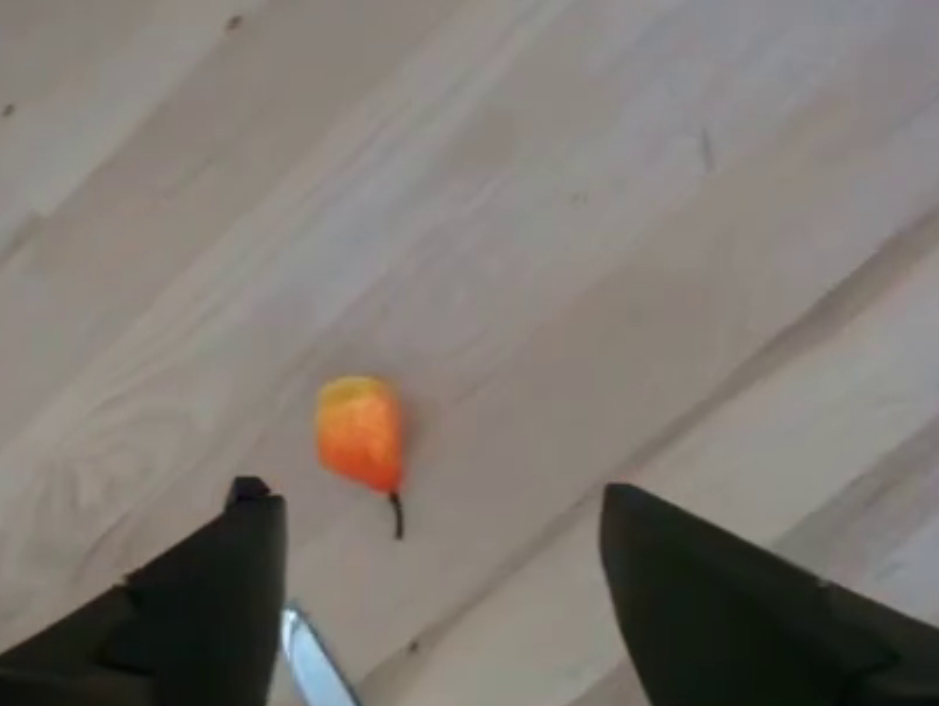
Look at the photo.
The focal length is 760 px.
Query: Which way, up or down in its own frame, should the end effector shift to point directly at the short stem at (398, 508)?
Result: down
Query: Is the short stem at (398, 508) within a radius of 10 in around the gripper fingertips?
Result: yes
